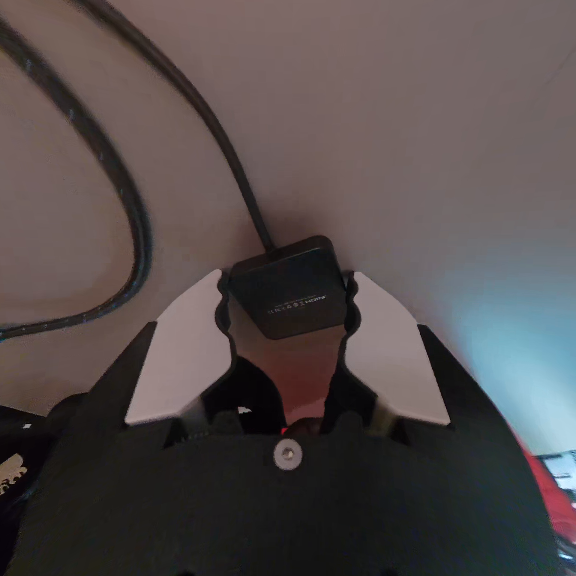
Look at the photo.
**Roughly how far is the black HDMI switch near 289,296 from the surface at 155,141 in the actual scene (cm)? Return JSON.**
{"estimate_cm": 9.3}

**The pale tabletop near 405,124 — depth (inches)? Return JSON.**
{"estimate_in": 3.7}

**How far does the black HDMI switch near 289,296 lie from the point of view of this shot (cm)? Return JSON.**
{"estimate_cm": 13.7}

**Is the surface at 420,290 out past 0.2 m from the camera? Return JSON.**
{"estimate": false}

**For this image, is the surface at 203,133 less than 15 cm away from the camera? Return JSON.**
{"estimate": true}

